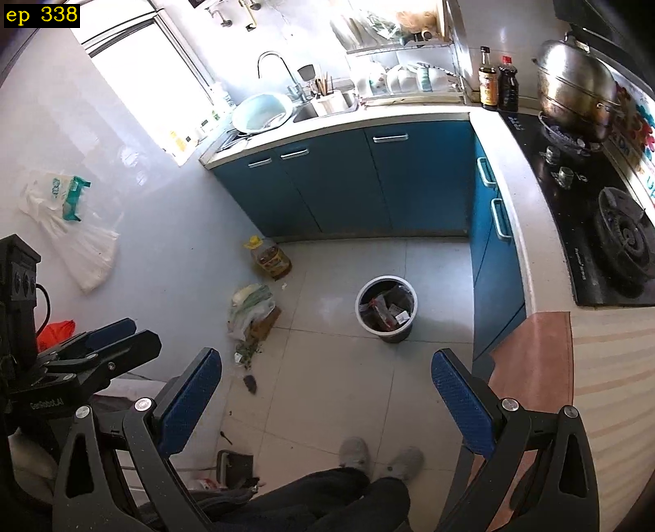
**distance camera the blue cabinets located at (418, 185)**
38.7 inches

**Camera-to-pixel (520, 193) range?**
16.7 inches

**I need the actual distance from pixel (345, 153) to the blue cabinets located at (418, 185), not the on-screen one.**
13.1 inches

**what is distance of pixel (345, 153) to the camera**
36.5 inches

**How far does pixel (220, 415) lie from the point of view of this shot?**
47.2 inches

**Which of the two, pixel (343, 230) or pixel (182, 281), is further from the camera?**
pixel (343, 230)

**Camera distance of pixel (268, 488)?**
37.0 inches

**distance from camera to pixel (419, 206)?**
43.3 inches

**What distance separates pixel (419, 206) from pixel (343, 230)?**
18.2 inches

